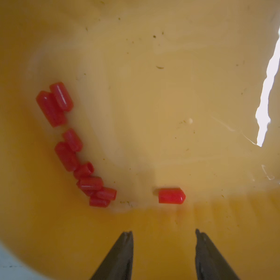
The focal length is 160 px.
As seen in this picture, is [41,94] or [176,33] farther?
[41,94]

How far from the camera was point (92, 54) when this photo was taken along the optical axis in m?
0.107

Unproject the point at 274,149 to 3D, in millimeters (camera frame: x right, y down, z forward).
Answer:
(100, 7, 105)

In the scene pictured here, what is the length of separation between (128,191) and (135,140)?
0.163 ft

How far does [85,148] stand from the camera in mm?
136

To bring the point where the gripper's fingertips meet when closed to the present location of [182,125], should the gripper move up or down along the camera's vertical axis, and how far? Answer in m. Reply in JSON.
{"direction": "up", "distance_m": 0.064}

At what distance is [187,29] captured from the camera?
0.090 m

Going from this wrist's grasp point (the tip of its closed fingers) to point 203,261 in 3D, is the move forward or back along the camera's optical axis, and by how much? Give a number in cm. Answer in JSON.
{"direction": "back", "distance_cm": 2.2}

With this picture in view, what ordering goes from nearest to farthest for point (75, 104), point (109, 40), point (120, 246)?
point (120, 246) < point (109, 40) < point (75, 104)

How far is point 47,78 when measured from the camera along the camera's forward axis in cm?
11.8

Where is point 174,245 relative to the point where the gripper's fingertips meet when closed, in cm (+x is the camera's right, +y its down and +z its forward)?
(1.6, 2.5, 2.7)

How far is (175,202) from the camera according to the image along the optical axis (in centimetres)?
13.6

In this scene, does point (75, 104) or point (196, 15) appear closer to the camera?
point (196, 15)

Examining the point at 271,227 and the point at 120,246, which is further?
the point at 271,227

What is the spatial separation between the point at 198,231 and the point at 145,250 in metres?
0.046

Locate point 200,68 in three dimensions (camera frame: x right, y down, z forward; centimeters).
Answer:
(3.9, -4.2, 9.6)

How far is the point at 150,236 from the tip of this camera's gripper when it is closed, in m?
0.045

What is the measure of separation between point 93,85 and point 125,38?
36mm

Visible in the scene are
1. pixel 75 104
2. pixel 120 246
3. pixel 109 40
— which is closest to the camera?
pixel 120 246

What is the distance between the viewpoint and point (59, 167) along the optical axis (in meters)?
0.134

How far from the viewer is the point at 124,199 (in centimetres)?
15.0

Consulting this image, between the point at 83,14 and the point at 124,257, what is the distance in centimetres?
12.6

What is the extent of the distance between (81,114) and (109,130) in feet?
0.076

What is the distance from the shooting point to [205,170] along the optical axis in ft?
0.401

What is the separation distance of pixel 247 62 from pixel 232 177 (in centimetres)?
8.0

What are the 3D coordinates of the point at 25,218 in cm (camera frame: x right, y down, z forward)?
(-7.2, 4.7, 10.7)

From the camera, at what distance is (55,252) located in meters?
0.115
